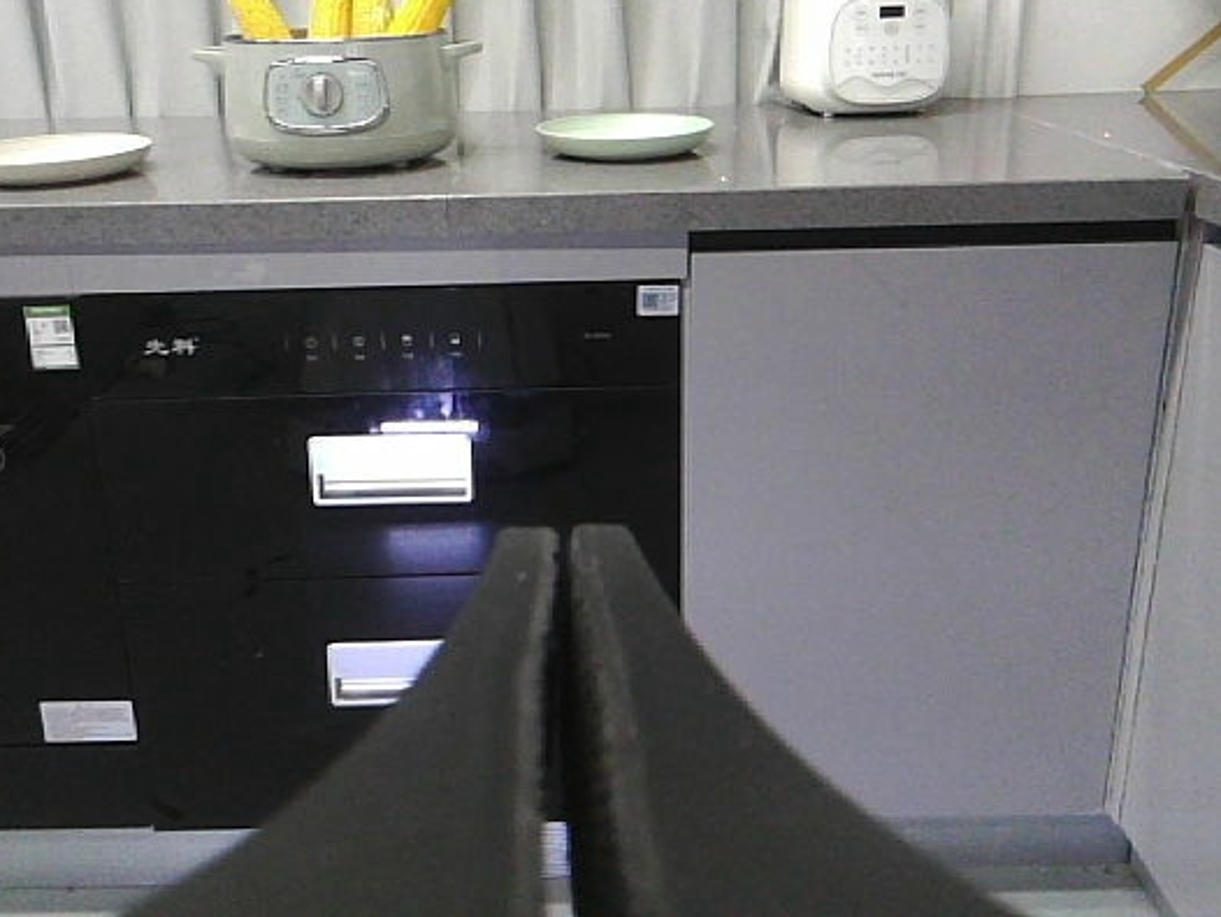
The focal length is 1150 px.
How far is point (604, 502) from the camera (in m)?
1.185
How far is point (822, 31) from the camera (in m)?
1.447
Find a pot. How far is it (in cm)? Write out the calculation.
Position in the image: (312, 103)
Edge pixels: (223, 105), (455, 97)
Size in pixels = √((455 − 223)² + (105 − 97)²) = 232 px
Physical size ≈ 25.1 cm
Depth = focal length × physical size ÷ size in pixels = 1150 × 25.1 ÷ 232 = 124.4 cm
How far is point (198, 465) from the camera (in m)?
1.172
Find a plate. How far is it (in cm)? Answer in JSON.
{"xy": [119, 152], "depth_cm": 123.4}
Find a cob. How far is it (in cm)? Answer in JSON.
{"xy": [258, 17], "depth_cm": 138.9}
